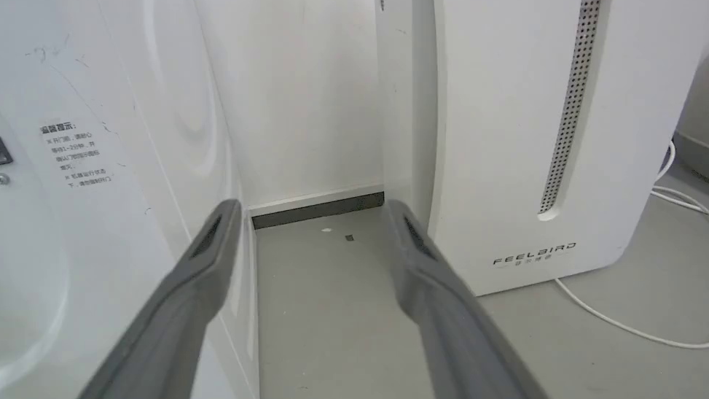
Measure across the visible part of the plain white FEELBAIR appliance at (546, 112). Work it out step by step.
Physical span ≈ 40.0 cm
Edges: (384, 112), (679, 112)
Span in the image = 679 − 384 = 295 px
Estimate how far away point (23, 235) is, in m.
0.287
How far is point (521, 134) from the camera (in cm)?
45.1
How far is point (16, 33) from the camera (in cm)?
19.9
